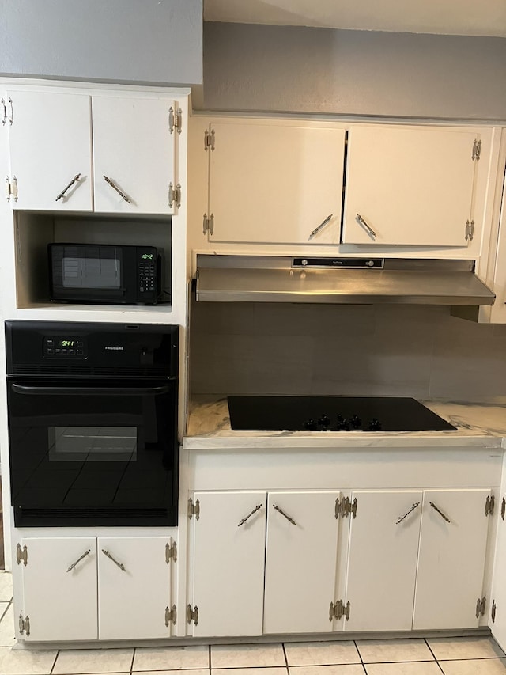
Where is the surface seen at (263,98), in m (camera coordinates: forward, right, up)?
(2.04, 0.04, 0.91)

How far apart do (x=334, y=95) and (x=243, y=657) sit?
2.19m

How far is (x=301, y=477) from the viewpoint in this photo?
200cm

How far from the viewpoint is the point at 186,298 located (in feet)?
6.25

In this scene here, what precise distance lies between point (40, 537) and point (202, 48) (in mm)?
1813

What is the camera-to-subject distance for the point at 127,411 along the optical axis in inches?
74.4

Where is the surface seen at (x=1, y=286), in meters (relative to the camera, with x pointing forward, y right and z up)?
(1.84, -0.87, 0.18)

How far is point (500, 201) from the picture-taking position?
85.1 inches

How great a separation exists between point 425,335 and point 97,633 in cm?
188

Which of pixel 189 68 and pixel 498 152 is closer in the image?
pixel 189 68

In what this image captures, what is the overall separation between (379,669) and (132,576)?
99cm

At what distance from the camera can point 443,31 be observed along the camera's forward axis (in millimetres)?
2061

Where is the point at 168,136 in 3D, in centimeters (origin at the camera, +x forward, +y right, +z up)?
(181, -28, 68)

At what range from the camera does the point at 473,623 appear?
7.02 ft

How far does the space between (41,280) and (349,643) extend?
6.21 feet

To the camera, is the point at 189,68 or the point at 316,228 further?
the point at 316,228

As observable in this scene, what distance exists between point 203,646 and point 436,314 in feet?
5.76

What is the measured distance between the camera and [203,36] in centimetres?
197

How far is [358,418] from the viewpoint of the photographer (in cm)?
215

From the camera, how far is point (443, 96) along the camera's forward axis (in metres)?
2.10
